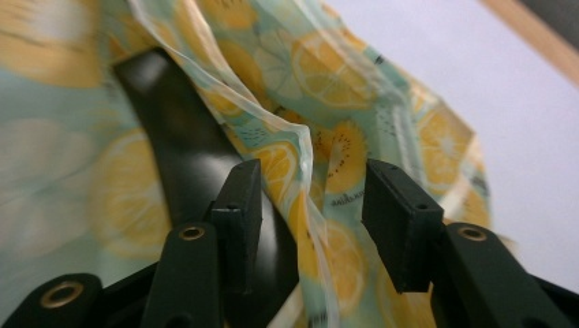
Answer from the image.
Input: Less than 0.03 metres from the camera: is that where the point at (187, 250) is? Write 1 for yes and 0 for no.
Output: 0
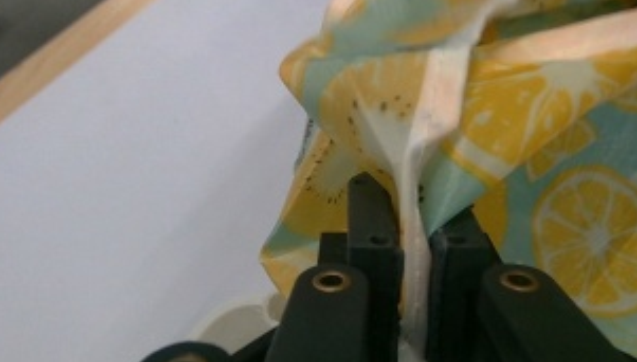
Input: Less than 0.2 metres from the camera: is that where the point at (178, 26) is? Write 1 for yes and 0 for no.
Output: 0
